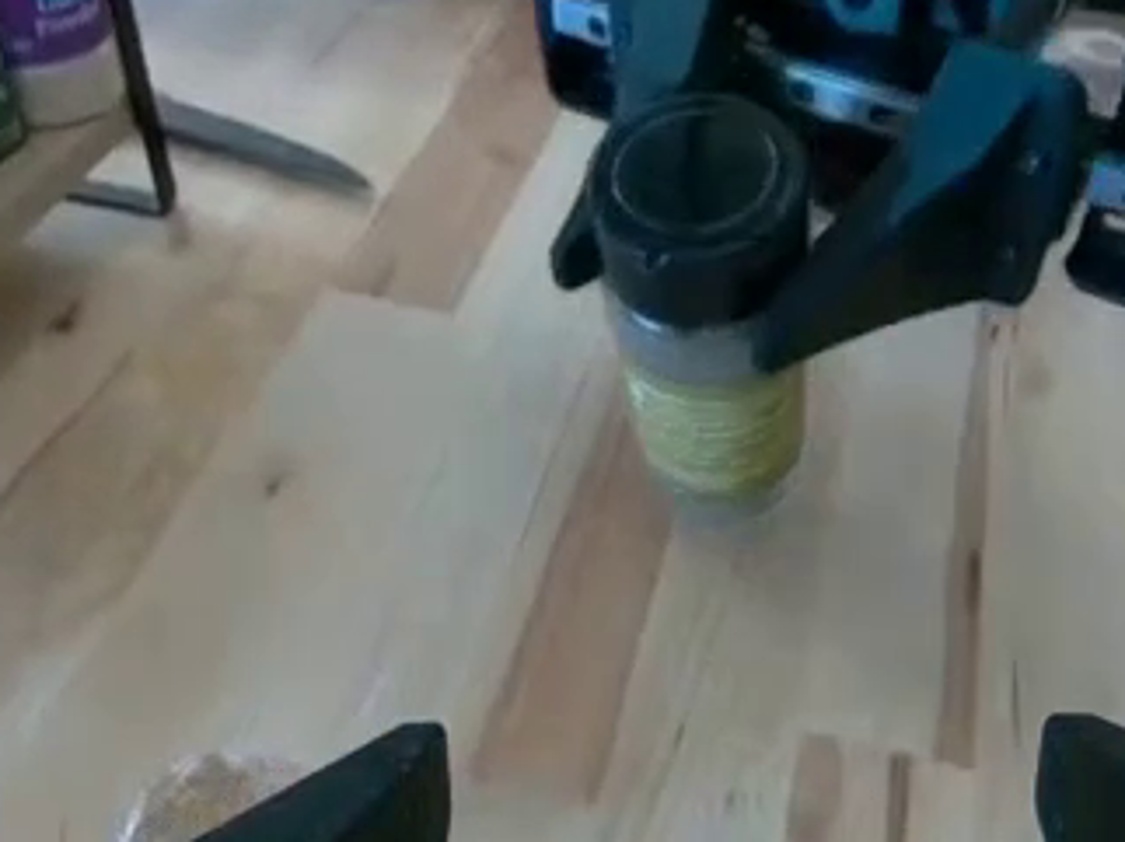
The true width of the dark lid is 3.9 cm.
